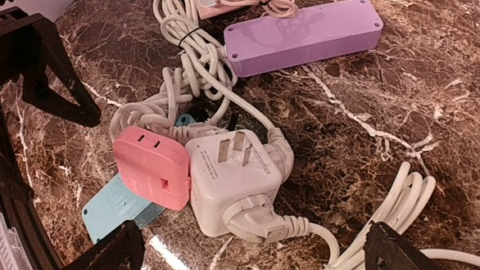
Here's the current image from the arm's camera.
After a pan to centre the pink adapter that goes twice as far as needed, on which side of centre does the pink adapter end up, left or right?
1. left
2. right
2
For the pink adapter to come late in a sideways sweep across the picture, which side should the sweep start on, left or right?
1. left
2. right
2
